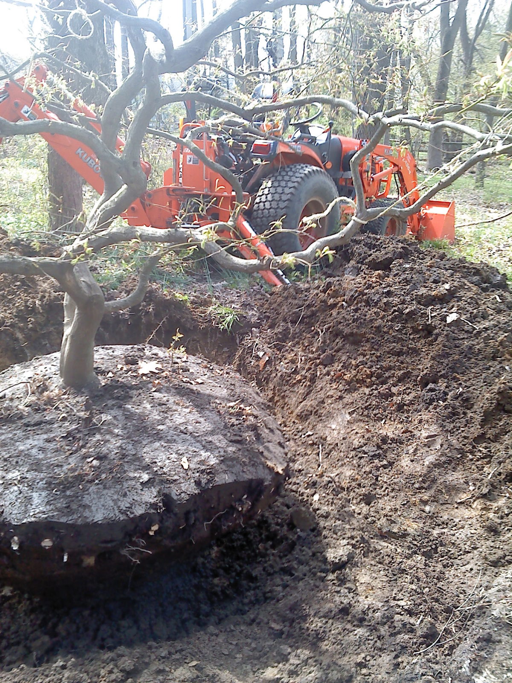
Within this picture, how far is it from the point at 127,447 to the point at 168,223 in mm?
2920

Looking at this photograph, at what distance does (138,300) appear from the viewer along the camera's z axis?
2328 mm

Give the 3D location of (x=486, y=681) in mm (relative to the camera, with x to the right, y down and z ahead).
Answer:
(626, 924, 1354)

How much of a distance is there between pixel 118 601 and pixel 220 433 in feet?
2.57

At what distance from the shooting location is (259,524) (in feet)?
7.39

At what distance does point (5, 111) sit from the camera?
3.85m

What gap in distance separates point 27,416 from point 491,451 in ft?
6.75

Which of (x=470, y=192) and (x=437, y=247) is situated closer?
(x=437, y=247)

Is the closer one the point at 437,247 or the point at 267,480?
the point at 267,480

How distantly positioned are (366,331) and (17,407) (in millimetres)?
1946

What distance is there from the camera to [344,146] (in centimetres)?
543

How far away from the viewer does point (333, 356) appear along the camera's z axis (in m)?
3.10

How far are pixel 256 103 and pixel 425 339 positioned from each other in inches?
68.0

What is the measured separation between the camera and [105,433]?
2113mm

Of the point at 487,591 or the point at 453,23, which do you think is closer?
the point at 487,591

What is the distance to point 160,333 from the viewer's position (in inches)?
146

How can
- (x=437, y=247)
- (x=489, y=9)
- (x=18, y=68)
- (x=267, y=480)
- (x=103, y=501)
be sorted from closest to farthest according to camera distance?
1. (x=103, y=501)
2. (x=267, y=480)
3. (x=18, y=68)
4. (x=437, y=247)
5. (x=489, y=9)

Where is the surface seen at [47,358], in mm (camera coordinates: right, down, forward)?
(-1105, 91, 2631)

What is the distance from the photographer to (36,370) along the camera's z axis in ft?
8.16

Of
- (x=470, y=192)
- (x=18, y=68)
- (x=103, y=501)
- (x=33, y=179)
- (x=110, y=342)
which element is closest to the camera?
(x=103, y=501)

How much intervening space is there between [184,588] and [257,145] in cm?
391

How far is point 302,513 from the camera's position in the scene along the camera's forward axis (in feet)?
7.57

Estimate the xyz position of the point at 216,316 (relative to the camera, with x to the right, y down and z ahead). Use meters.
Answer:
(-0.29, -0.18, 3.69)
